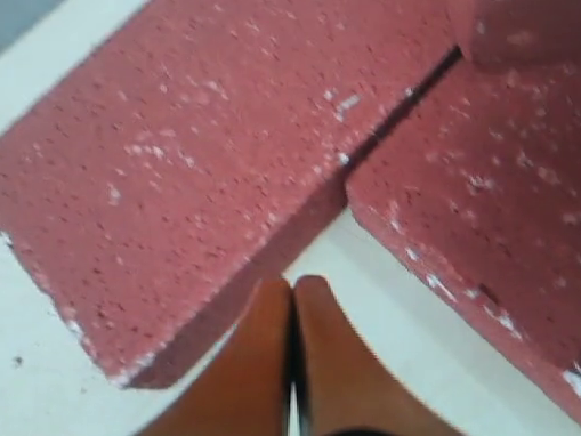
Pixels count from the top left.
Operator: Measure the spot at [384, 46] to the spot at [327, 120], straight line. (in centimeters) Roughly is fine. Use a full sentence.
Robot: The estimated distance from the spot at [327, 120] to the spot at [384, 46] is 4 centimeters.
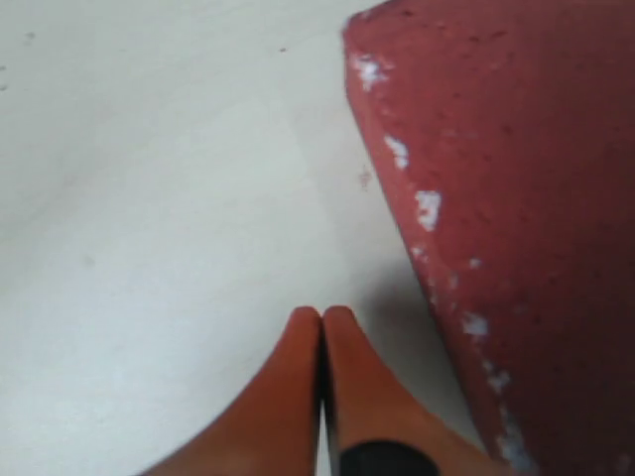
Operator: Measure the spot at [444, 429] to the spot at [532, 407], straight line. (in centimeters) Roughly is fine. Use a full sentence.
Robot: The estimated distance from the spot at [532, 407] to the spot at [444, 429] is 4 centimeters.
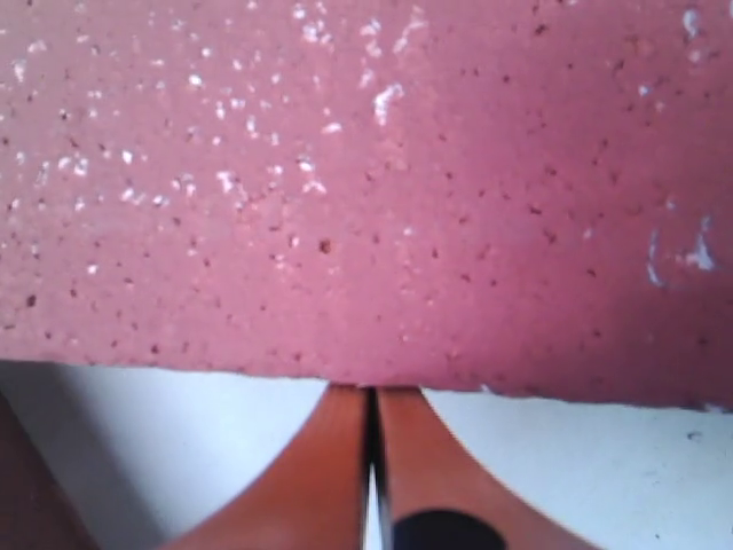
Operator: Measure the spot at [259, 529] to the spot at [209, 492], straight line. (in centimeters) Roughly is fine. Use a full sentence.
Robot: The estimated distance from the spot at [209, 492] to the spot at [259, 529] is 14 centimeters.
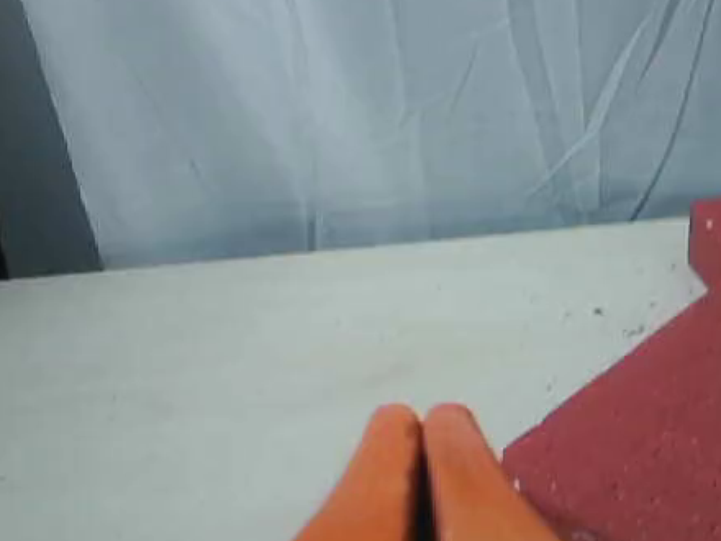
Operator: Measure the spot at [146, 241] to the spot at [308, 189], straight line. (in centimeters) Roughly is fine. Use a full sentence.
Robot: The estimated distance from the spot at [308, 189] to the spot at [146, 241] is 16 centimeters.
